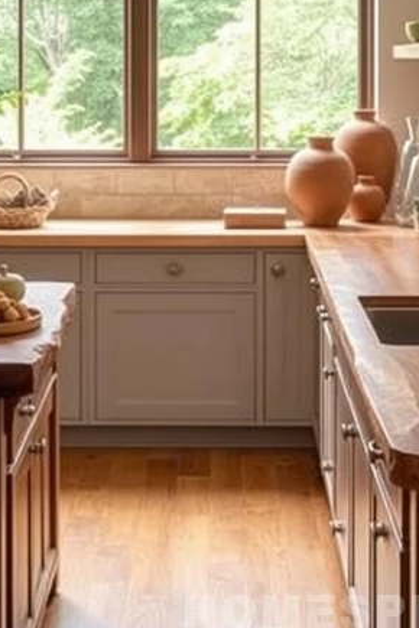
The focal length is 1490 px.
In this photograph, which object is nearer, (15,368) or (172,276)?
(15,368)

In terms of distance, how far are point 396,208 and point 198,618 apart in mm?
2510

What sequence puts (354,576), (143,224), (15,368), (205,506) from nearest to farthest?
(15,368) → (354,576) → (205,506) → (143,224)

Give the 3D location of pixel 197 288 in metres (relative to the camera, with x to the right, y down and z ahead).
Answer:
(-0.05, -0.10, 5.64)

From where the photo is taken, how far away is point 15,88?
6.20m

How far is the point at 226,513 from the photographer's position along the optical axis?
4.95 meters

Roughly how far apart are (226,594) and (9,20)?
2.96 m

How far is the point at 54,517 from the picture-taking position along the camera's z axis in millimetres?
4098

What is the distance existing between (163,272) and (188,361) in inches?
13.9

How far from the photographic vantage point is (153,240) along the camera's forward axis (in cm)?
556

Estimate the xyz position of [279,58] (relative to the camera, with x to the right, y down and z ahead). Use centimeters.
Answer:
(30, -107, 621)

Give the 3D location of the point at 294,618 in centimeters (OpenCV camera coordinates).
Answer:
(22, 79, 400)

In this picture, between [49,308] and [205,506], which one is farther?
[205,506]

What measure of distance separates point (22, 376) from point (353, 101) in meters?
3.64

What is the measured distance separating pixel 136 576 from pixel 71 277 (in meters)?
1.59

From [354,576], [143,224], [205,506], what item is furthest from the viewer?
[143,224]

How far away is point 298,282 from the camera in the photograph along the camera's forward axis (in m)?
5.62

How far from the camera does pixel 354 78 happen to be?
621 cm

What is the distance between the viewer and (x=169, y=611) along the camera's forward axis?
405 cm

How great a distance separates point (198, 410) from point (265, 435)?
29 centimetres

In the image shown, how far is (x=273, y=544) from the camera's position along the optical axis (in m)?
4.62

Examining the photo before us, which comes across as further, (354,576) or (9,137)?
(9,137)

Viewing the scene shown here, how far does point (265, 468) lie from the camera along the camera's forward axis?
5518 mm
